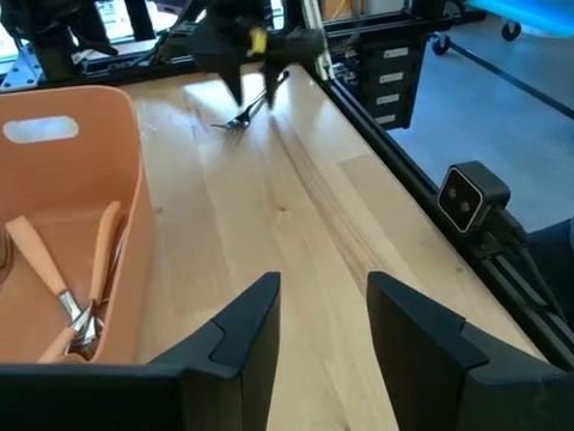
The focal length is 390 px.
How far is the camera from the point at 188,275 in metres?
0.322

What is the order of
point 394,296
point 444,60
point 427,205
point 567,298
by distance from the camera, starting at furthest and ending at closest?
point 444,60 > point 427,205 > point 567,298 > point 394,296

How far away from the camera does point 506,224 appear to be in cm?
30.1

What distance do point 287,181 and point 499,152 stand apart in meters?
1.817

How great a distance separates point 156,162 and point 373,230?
0.254 m

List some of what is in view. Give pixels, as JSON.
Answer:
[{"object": "thin dark utensil", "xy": [244, 114]}]

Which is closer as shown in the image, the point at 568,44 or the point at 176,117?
the point at 176,117

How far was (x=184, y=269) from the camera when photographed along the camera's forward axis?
32.6cm

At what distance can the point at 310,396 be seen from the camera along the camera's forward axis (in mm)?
248

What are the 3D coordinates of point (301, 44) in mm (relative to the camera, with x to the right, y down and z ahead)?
(16, -181, 412)

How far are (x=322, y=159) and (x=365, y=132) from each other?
0.252ft

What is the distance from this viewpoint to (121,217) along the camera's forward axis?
0.360 metres

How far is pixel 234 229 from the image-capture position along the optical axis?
35.9 centimetres

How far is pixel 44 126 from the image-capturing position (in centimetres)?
33.0

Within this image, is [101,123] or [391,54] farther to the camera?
[391,54]

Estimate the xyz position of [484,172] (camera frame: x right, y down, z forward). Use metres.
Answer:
(0.160, -0.034, 0.312)

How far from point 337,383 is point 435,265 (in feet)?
0.434

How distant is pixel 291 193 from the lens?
1.288 ft
